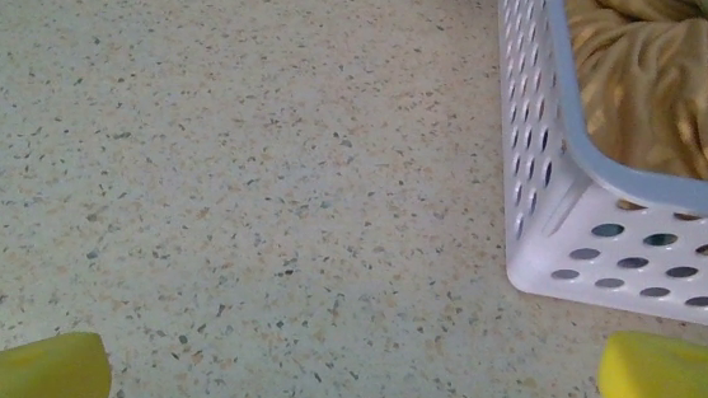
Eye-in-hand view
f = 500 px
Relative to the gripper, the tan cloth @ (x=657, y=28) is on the right.
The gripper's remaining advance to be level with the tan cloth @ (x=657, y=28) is 0.122 metres.
